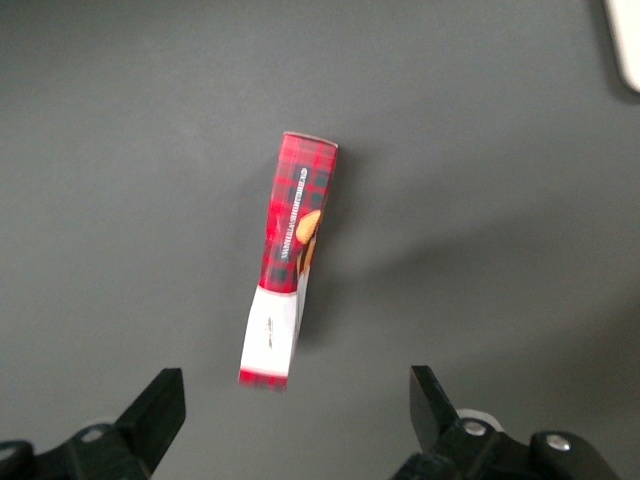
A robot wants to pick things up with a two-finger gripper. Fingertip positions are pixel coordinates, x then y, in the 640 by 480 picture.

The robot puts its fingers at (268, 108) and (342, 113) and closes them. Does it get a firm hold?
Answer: No

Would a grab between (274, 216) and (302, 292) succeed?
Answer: No

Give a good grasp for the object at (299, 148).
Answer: [[252, 253], [320, 267]]

